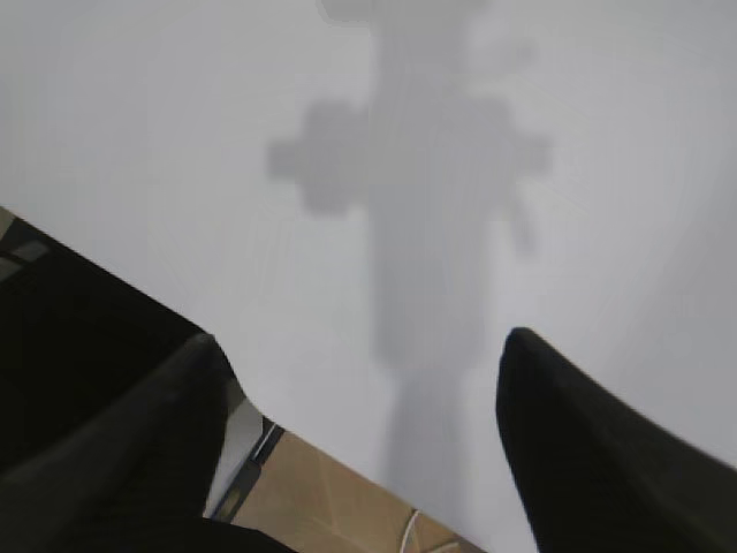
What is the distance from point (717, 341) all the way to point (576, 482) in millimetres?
279

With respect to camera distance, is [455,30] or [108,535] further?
[455,30]

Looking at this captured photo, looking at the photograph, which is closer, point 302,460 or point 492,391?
point 492,391

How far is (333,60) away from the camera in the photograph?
300 mm

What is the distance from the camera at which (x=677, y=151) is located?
307mm

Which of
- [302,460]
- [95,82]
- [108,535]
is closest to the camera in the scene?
[108,535]

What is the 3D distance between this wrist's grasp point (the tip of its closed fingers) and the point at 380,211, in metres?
0.191

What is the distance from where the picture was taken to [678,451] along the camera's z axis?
76 millimetres

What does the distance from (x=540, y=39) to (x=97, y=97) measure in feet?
0.774

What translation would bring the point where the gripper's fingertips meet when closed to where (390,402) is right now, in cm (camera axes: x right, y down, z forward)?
(1.2, 5.6, 19.0)

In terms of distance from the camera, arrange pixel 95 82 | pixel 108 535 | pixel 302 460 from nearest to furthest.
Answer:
pixel 108 535, pixel 95 82, pixel 302 460

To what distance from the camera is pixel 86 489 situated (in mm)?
68

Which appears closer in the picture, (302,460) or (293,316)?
(293,316)

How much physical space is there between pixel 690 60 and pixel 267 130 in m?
0.229

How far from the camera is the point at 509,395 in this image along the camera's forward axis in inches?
4.47

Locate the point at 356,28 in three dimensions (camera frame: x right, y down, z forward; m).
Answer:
(-0.008, -0.120, 0.300)

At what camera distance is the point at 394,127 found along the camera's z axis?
0.994ft

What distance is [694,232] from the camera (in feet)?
1.014

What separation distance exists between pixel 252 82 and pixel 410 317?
0.151 meters

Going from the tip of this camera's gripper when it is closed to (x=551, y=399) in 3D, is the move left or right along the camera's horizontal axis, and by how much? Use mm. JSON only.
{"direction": "right", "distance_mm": 31}

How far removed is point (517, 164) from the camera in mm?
305

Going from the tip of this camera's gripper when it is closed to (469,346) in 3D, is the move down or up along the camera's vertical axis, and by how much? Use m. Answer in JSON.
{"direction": "down", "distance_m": 0.024}

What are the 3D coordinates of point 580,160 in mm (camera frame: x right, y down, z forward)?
(113, -51, 306)

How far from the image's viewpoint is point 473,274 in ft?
1.010

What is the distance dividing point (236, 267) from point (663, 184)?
0.235 metres

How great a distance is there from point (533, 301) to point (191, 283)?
18.6cm

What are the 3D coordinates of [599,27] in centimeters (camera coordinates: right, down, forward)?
(12.1, -12.1, 30.3)
